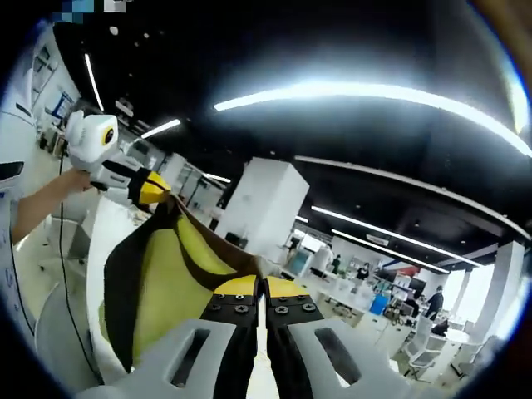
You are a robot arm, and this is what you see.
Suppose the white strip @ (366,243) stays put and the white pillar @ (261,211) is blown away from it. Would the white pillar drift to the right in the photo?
no
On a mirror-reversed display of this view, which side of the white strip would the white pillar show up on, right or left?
right
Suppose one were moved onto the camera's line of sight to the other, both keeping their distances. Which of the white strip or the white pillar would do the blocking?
the white pillar
